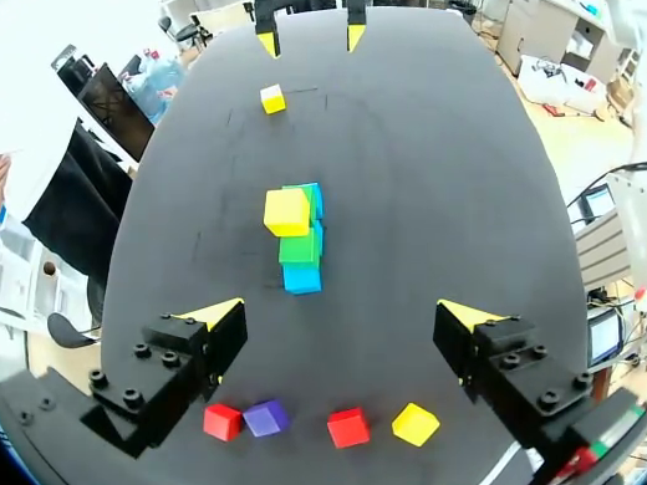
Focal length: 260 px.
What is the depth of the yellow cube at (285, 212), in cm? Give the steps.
True span ~ 3.5 cm
Opposite edges: (265, 212), (309, 212)
Span in the image = 309 - 265 = 44 px
Distance from the camera = focal length * true span / span in the image = 260 * 3.5 / 44 = 20.7 cm
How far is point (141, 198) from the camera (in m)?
0.34
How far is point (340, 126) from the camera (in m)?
0.35
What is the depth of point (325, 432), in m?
0.19
